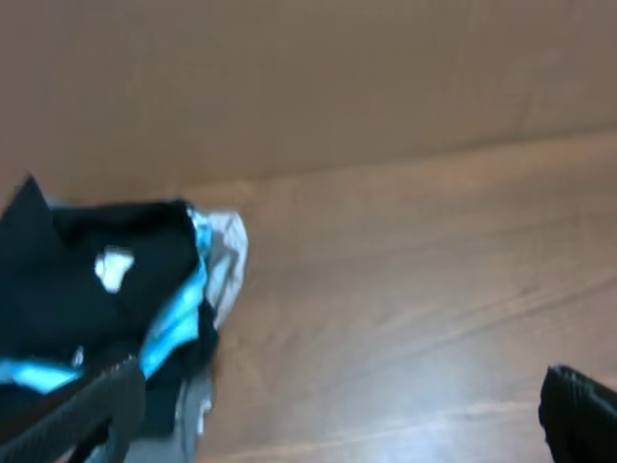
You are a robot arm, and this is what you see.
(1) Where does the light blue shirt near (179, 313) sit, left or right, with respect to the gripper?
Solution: Left!
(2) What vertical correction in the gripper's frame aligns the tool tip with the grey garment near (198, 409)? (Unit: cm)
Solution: It's 26.7cm down.
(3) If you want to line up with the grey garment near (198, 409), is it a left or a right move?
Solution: Looks like left.
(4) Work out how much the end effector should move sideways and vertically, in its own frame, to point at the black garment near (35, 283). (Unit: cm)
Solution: It's 23.3cm to the left and 10.0cm down.
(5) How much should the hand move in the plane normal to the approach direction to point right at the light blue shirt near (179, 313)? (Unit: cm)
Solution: It's 14.8cm to the left and 15.7cm down.
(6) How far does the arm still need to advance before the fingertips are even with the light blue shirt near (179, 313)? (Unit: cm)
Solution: Something like 23.2cm.
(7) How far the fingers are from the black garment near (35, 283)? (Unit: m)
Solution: Approximately 0.318m.
